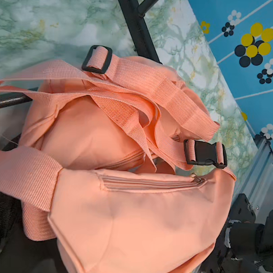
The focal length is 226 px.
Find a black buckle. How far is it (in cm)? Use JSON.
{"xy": [205, 153], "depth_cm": 32.9}
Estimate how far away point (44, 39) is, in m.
0.310
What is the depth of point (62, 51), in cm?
32.5
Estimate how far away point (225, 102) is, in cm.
57.1
